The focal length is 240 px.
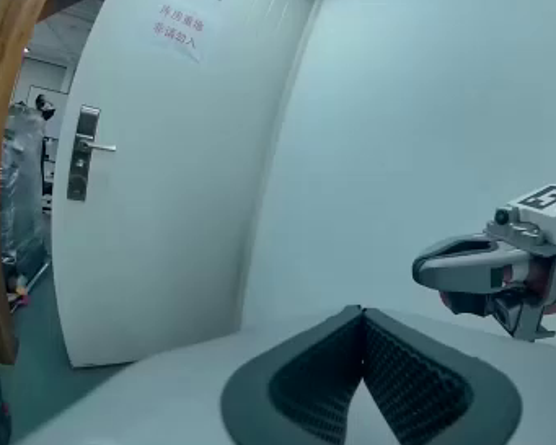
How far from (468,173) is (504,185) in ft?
0.343

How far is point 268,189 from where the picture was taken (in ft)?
4.050

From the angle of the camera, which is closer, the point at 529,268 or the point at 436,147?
the point at 529,268

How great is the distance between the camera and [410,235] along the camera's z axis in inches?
26.19

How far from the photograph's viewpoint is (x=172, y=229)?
112.6 cm

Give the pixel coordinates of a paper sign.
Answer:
[178,30]

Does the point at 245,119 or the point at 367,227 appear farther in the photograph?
the point at 245,119

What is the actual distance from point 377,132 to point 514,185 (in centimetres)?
47.6

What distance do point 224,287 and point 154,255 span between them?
0.412 m

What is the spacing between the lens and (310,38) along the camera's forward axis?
1.055 meters

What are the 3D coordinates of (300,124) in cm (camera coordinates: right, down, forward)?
(8.8, -44.3, 107.2)

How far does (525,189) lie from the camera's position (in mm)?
399

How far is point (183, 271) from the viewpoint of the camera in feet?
3.983

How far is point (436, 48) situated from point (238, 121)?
0.892 m

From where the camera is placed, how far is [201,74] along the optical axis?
964 mm

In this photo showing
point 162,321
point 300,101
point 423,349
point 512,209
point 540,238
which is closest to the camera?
point 423,349

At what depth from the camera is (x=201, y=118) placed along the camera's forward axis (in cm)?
103.7

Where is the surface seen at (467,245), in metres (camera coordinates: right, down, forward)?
(0.188, 0.029, 0.202)
